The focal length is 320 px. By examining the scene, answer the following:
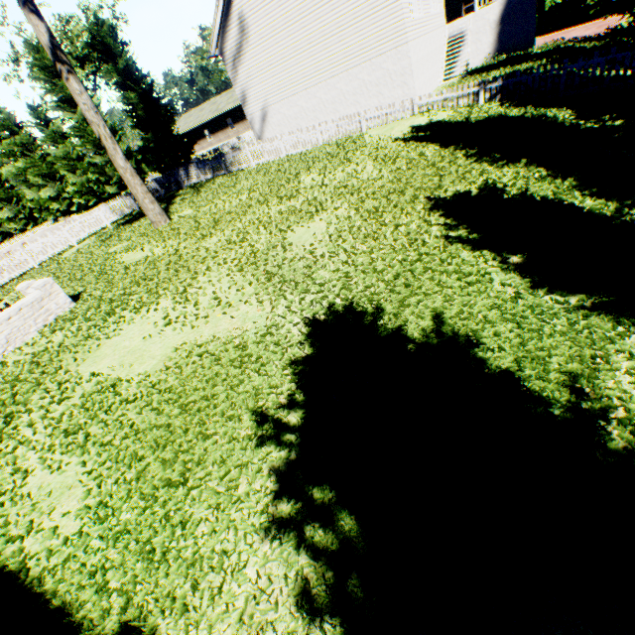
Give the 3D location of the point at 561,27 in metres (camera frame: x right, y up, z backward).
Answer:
(21.61, 25.75, -28.17)

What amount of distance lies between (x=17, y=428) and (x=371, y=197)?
29.3 feet

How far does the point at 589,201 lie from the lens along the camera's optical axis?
636 centimetres

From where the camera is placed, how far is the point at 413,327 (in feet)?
15.5

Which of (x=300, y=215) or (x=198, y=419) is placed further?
(x=300, y=215)

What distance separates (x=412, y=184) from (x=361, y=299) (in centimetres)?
505

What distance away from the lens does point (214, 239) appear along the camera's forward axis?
10180 mm

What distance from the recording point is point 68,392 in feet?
18.7

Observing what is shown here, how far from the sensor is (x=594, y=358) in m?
3.65

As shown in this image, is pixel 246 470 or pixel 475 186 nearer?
pixel 246 470

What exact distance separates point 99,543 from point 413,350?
169 inches

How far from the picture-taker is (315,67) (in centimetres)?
1666

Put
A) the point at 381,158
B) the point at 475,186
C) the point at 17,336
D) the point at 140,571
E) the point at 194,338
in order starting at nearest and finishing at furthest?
the point at 140,571 < the point at 194,338 < the point at 475,186 < the point at 17,336 < the point at 381,158

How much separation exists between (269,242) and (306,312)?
355cm

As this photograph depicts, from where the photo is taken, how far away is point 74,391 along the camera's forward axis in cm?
570

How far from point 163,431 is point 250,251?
5060 mm

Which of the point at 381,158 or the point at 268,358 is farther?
the point at 381,158

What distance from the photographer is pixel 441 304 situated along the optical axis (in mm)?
5000

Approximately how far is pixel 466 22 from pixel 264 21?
13.4 meters

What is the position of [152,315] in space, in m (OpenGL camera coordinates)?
(-3.78, 0.06, -7.27)

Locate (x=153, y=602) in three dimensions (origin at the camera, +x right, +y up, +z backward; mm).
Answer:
(-1495, -2597, -2891)

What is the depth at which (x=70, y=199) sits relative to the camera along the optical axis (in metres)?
36.3

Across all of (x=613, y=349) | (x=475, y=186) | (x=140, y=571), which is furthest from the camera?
(x=475, y=186)
